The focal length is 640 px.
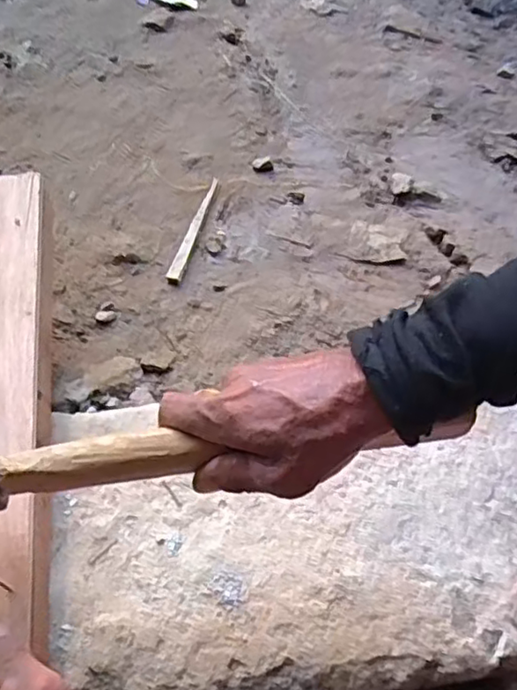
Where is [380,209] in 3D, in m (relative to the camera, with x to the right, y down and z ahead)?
(0.165, -0.183, 0.890)

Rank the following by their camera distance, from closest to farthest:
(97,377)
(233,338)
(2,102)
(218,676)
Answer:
1. (218,676)
2. (97,377)
3. (233,338)
4. (2,102)

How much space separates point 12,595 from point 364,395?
265 millimetres

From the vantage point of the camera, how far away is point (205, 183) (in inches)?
35.19

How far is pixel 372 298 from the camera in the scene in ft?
2.575

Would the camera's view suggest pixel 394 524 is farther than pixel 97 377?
No

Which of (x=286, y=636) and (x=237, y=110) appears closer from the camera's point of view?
(x=286, y=636)

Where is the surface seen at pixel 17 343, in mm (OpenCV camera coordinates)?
(-204, -1, 532)

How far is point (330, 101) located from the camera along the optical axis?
1.066m

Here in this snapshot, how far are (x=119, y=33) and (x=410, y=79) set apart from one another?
525 mm

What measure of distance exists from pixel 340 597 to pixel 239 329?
0.329 metres

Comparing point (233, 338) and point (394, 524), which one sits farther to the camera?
point (233, 338)

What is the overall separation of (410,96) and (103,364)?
71.9 cm

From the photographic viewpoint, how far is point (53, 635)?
0.450 m

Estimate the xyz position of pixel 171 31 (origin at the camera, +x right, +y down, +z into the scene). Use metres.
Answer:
(-0.159, -0.567, 1.178)

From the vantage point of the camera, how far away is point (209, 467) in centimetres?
38.4

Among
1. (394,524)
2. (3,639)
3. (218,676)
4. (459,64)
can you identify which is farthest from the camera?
(459,64)

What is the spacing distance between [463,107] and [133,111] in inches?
21.40

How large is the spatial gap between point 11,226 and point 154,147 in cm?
38.8

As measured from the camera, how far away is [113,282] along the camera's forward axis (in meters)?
0.758

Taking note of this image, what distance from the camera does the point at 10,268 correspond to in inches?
22.92

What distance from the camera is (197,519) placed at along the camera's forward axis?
0.519m

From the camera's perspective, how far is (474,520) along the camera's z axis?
1.756ft
